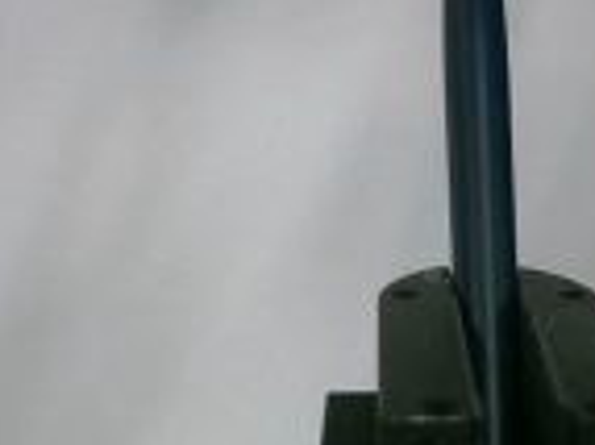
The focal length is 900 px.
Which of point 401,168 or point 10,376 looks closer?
point 10,376

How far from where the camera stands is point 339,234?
19.5 cm

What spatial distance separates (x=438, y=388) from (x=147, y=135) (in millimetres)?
130

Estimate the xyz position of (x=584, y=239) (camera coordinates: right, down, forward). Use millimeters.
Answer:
(68, 4, 207)

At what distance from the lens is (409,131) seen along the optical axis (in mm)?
211

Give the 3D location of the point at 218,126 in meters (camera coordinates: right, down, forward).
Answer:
(-0.016, -0.020, 0.201)

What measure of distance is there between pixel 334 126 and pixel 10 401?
0.295ft

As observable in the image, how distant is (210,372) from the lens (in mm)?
176

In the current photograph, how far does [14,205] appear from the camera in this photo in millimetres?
184

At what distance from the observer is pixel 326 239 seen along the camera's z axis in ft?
0.635

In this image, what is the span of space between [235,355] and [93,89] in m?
0.066

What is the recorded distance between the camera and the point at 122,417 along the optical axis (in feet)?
0.554

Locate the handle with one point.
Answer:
(480, 201)

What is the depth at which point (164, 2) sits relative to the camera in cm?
21.3

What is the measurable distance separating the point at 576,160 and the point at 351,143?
57 millimetres

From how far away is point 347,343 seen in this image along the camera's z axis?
18.4cm

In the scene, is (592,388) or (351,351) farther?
(351,351)
